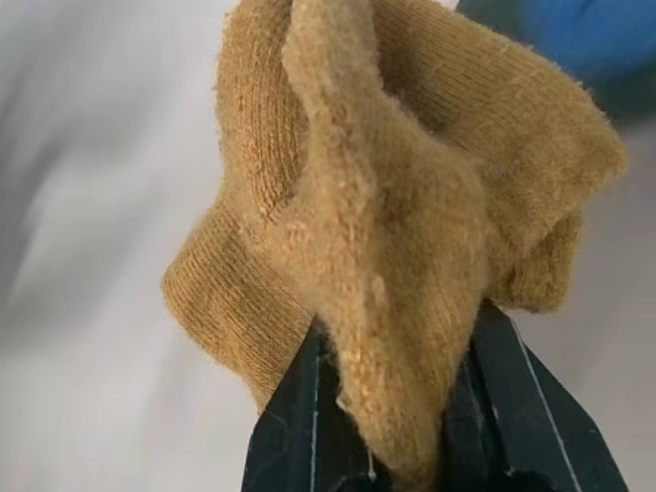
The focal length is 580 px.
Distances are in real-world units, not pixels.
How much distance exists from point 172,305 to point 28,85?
27.4cm

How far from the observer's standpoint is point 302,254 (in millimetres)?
65

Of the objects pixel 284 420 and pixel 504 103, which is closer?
pixel 284 420

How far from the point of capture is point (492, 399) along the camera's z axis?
61 mm

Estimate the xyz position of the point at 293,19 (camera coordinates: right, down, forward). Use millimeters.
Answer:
(-4, -28, 73)

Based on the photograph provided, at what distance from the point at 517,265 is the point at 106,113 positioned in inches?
9.53

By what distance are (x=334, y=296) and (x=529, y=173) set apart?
39 millimetres

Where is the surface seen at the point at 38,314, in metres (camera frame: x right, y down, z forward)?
(-0.128, 0.030, 0.257)

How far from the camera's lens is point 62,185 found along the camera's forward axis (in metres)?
0.278

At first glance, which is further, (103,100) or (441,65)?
(103,100)

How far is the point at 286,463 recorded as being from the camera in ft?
0.188

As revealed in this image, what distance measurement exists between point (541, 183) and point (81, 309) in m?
0.212

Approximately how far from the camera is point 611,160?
8.4 centimetres

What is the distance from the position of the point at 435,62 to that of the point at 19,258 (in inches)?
9.94

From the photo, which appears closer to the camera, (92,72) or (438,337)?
(438,337)

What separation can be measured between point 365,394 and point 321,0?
0.155 feet

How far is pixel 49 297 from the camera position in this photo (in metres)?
0.257

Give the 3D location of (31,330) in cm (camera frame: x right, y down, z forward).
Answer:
(-13.1, 3.7, 25.6)

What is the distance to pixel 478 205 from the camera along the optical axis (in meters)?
0.068

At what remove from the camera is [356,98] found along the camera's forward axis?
0.064 meters

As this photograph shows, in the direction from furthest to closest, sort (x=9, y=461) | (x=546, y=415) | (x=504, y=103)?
1. (x=9, y=461)
2. (x=504, y=103)
3. (x=546, y=415)

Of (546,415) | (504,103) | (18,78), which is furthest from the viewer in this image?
(18,78)

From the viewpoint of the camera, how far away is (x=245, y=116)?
2.98 inches
